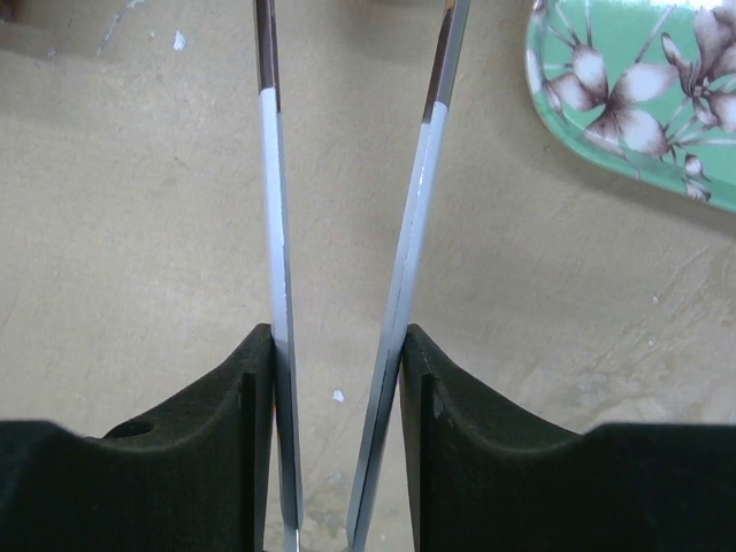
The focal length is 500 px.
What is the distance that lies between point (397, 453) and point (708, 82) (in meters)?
0.20

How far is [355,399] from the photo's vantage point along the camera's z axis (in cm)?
22.9

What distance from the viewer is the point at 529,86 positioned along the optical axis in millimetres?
178

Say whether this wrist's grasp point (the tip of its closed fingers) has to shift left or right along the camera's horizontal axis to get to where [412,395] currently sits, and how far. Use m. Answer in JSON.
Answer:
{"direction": "right", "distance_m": 0.018}

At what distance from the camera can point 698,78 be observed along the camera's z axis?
0.19m

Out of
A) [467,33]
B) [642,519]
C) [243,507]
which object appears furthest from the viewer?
[467,33]

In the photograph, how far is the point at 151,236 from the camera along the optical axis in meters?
0.21

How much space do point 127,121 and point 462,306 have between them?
6.36 inches

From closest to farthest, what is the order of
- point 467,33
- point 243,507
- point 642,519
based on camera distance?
point 642,519
point 243,507
point 467,33

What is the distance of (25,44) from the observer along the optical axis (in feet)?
0.64

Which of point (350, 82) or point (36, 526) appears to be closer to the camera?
point (36, 526)

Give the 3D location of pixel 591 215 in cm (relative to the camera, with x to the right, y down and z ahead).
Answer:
(9.1, -2.5, 20.8)

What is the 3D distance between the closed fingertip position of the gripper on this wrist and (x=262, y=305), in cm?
8.0

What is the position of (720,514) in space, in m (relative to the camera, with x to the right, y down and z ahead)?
(0.022, 0.015, 0.032)

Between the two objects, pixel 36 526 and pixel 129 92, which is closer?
pixel 36 526

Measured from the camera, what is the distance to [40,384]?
23.1 centimetres

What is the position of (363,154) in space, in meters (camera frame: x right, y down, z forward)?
(-0.002, -0.049, 0.203)

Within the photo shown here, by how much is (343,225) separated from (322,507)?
0.14m

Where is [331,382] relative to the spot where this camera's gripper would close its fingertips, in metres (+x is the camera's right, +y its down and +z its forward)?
(-0.008, 0.031, 0.079)

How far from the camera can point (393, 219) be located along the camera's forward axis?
20.9 centimetres

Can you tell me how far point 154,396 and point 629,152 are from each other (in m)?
0.23

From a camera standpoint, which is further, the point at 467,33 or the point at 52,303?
the point at 52,303

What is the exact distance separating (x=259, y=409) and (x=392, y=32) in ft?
0.51

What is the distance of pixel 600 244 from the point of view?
0.690 feet

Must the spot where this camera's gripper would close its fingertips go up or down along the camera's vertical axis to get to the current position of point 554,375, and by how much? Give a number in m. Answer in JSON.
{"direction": "down", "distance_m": 0.027}

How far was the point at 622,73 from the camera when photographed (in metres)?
0.19

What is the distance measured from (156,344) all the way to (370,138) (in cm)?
13.4
